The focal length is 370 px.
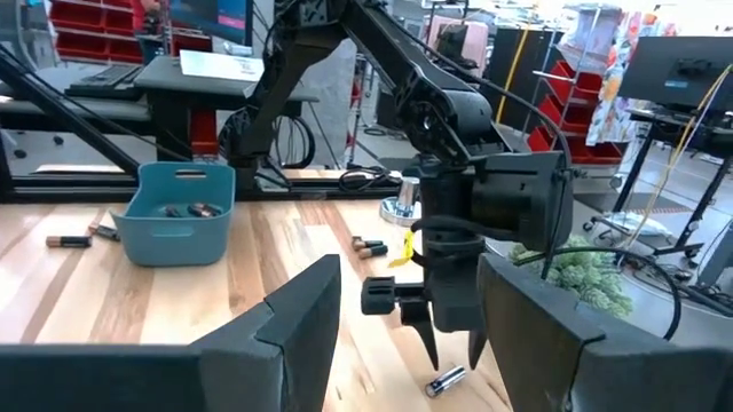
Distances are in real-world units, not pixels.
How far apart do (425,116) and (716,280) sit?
3.222 meters

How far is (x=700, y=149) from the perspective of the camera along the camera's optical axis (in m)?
2.420

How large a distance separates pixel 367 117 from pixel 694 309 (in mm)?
4117

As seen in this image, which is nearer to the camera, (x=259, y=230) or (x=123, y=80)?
(x=259, y=230)

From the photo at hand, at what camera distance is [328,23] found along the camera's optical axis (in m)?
0.443

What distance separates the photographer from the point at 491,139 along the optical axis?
1.147 ft

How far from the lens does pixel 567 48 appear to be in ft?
12.041

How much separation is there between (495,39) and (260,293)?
17.644ft

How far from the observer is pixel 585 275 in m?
0.390

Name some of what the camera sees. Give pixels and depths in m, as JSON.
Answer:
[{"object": "green plant", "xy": [584, 278], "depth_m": 0.389}]

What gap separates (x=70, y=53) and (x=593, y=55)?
19.009 ft

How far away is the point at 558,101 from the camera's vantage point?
375.5cm

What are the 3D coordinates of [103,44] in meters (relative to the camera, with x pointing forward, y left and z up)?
(4.375, 3.217, 1.961)

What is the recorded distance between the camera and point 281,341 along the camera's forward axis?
0.062m

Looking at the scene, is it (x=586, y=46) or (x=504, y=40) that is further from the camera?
(x=504, y=40)

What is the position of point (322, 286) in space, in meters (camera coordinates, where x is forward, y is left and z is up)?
(0.085, 0.011, -0.018)

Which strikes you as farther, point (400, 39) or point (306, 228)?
point (306, 228)

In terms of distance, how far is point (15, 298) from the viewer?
0.400 metres
